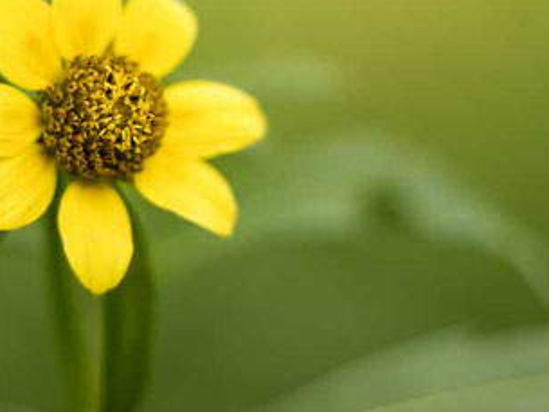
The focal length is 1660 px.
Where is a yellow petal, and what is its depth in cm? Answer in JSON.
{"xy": [96, 234], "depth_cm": 18.2}
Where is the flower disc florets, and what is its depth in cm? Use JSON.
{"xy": [103, 117], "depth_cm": 18.6}
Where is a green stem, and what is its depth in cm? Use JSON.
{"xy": [71, 333], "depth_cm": 20.4}
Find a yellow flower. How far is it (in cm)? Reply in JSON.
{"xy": [98, 117], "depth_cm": 18.6}
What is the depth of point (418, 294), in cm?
30.9
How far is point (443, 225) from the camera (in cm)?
23.3
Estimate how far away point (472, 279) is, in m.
0.312
